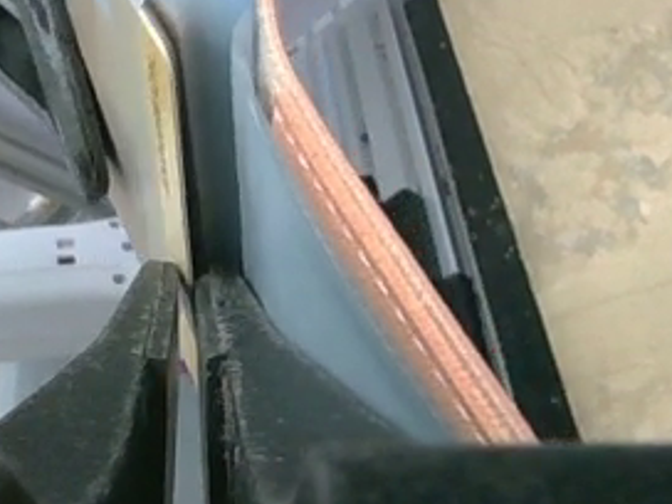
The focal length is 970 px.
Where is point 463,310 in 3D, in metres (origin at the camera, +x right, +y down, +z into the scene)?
(0.067, 0.030, 0.546)

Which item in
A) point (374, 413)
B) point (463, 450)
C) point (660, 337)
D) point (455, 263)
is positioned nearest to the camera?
point (463, 450)

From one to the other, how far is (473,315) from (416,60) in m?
0.205

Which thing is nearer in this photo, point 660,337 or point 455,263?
point 660,337

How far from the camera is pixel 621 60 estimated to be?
52.9 centimetres

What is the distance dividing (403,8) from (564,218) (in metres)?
0.252

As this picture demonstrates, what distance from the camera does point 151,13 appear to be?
0.357 feet

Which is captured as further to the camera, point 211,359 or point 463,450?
point 211,359

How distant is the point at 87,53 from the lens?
155mm

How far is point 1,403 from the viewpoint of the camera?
912 mm

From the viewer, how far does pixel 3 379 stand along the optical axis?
928 millimetres

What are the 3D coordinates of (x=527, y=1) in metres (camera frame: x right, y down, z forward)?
(0.114, -0.152, 0.596)

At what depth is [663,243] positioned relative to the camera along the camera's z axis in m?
0.474

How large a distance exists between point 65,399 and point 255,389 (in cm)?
1.8

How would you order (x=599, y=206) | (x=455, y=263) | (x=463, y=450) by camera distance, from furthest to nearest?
(x=455, y=263)
(x=599, y=206)
(x=463, y=450)

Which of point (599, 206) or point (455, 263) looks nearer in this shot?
point (599, 206)

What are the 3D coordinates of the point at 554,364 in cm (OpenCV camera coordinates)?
(10.4, 5.3, 49.6)

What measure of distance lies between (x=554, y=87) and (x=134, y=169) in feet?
1.443

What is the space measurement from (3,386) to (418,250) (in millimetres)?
527

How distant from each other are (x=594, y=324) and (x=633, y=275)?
3.0 cm

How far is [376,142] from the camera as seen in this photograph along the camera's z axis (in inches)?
25.59

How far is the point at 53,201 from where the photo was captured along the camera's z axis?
81.0 centimetres

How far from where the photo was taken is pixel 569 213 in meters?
0.520
